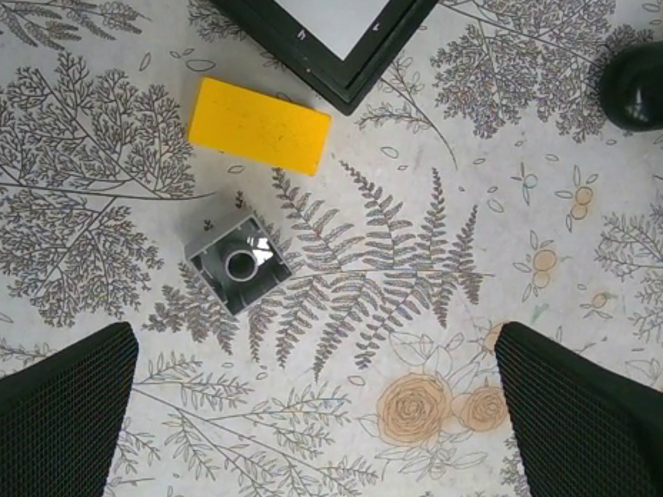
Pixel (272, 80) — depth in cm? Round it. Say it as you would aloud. twenty-five centimetres
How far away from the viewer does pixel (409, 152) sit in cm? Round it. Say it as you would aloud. twenty-seven centimetres
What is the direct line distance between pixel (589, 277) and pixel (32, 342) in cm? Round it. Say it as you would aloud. twenty-seven centimetres
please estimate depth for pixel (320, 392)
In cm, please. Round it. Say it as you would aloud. twenty-nine centimetres
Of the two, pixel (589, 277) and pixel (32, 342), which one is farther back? pixel (589, 277)
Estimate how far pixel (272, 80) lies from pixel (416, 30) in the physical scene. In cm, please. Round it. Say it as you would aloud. seven centimetres
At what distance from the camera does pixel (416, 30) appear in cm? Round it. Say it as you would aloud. twenty-six centimetres
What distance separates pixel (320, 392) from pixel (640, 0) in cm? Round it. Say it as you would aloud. twenty-four centimetres
